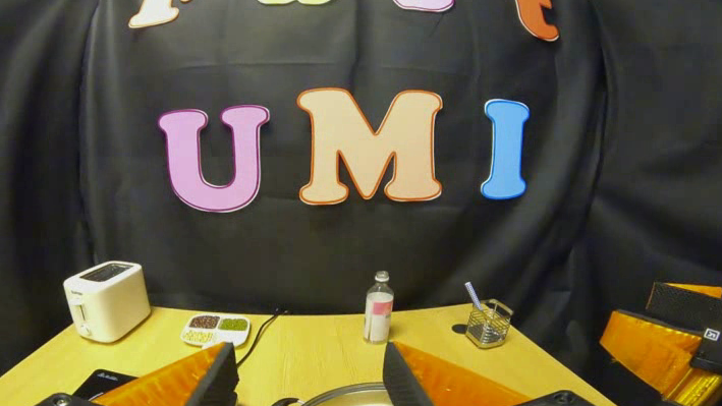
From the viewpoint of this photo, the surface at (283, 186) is 29.8 inches away.
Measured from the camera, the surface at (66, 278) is 24.4 inches away.
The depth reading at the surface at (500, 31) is 29.3 inches.
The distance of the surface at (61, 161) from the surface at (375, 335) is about 38.6 inches.
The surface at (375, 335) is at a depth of 25.5 inches.
